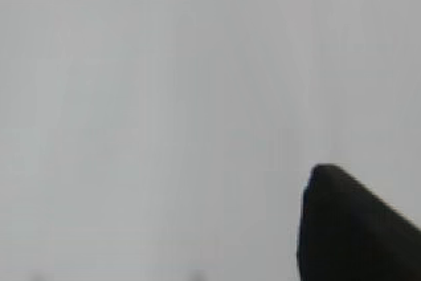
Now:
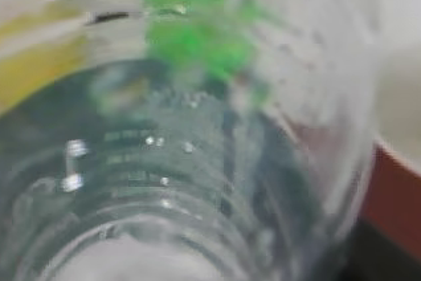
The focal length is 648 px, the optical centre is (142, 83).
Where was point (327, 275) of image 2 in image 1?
on the gripper
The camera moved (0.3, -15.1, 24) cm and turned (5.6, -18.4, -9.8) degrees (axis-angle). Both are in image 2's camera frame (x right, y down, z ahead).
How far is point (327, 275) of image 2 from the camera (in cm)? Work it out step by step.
In image 1: it moves with the camera, so can't triangulate
Estimated depth ~ 9.4 cm
